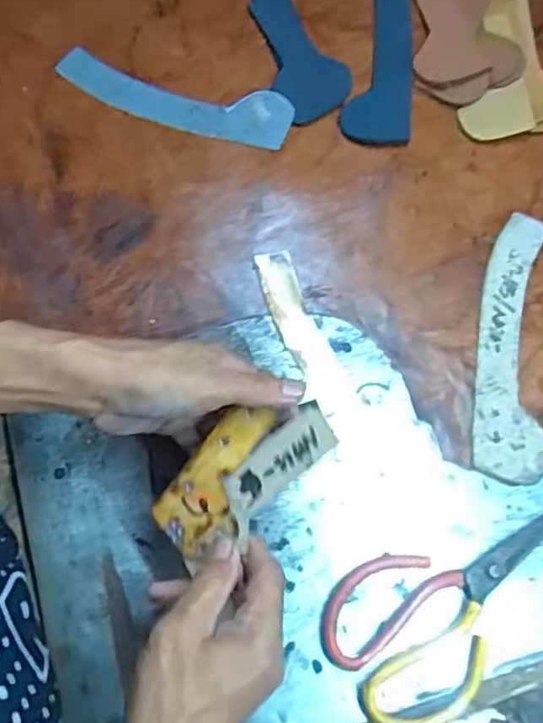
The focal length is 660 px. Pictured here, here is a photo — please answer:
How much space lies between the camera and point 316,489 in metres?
0.47

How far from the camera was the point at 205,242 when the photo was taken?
1.679ft

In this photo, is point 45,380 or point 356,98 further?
point 356,98

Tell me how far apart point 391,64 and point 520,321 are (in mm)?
245

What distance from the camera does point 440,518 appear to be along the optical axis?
476 mm

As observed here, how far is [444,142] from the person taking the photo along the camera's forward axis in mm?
544

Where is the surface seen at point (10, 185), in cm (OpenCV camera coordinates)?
(-20.8, -14.0, 50.7)

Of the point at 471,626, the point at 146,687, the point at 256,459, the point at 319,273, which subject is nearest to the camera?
the point at 146,687

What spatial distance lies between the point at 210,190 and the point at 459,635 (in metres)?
0.37

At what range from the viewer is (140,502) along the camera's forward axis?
18.05 inches

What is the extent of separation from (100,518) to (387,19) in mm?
477

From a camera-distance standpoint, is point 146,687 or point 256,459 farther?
point 256,459

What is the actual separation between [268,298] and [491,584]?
0.25 m

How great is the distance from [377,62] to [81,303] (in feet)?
1.07

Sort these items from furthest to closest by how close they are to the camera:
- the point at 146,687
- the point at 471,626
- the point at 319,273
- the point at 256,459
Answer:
the point at 319,273 > the point at 471,626 > the point at 256,459 > the point at 146,687

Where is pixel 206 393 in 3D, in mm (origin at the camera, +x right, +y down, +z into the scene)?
(-37, 18, 374)

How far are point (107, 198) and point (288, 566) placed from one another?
310mm

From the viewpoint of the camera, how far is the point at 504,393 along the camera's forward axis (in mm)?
502

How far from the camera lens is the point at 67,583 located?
436 mm

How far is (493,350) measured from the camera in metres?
0.51

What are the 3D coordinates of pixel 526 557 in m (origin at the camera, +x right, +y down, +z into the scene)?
(0.176, 0.135, 0.476)

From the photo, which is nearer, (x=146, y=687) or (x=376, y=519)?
(x=146, y=687)

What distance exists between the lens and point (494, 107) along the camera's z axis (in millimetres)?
549
